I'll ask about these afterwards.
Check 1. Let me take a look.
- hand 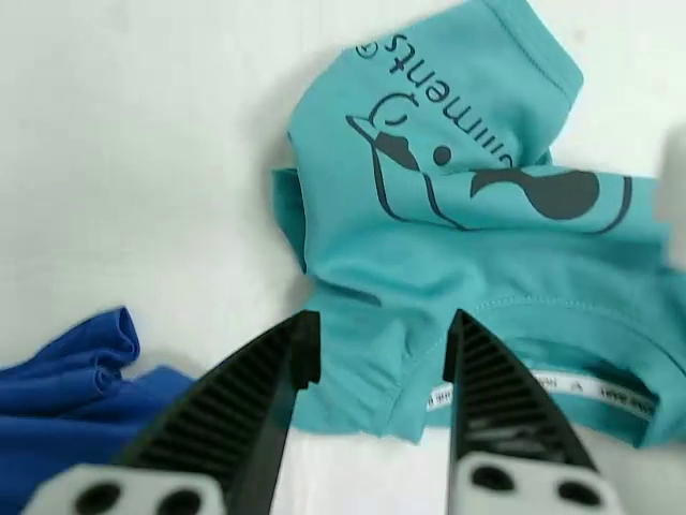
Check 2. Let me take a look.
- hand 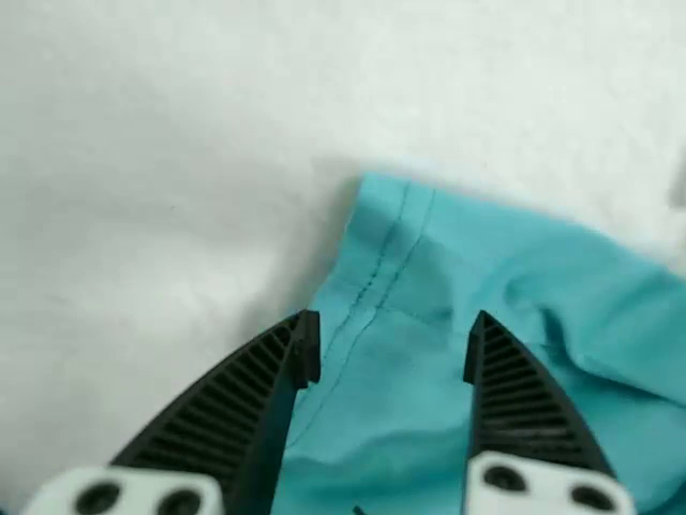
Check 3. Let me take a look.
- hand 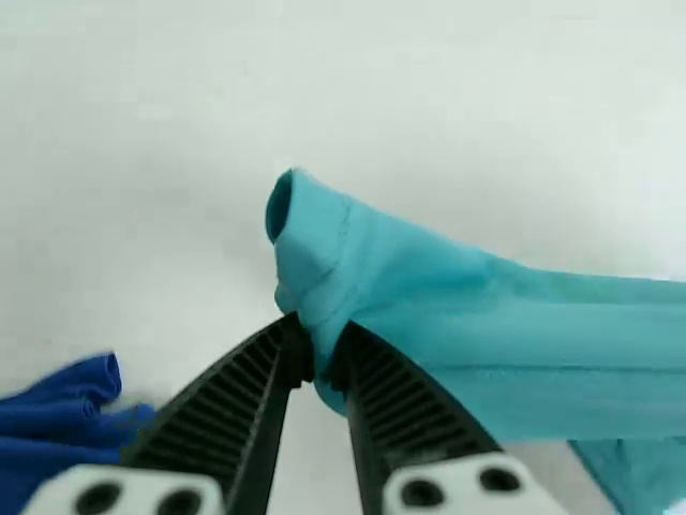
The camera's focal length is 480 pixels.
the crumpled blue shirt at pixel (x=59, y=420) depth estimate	11 inches
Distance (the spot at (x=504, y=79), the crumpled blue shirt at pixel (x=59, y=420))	15 inches
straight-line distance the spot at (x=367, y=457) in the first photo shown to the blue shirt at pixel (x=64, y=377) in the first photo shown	6 inches
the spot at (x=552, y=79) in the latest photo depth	14 inches
